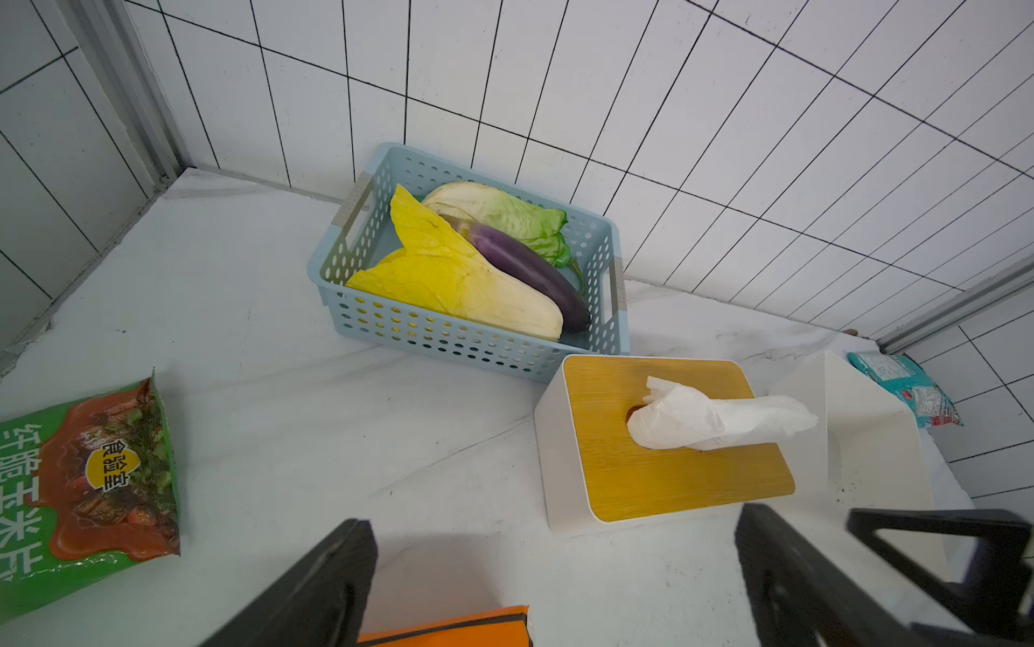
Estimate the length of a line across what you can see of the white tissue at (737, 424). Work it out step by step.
Physical size ≈ 11.9 cm
Edges: (636, 410), (795, 433)
Size in pixels = sqrt((795 - 636)^2 + (433 - 410)^2) = 161 px
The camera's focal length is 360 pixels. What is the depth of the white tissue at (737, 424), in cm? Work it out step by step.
Depth = focal length * physical size / size in pixels = 360 * 11.9 / 161 = 26.6 cm
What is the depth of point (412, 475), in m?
0.311
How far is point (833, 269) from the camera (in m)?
0.580
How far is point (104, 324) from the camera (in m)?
0.296
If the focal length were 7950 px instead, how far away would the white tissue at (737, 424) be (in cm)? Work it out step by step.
Depth = focal length * physical size / size in pixels = 7950 * 11.9 / 161 = 587.6 cm
